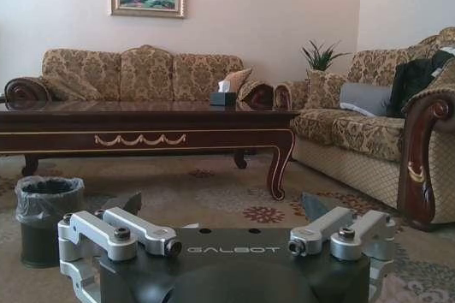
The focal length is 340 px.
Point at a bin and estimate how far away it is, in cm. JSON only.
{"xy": [47, 218], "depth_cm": 114.4}
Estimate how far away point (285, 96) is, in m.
2.82
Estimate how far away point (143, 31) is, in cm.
364.4
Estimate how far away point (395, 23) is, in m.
3.52
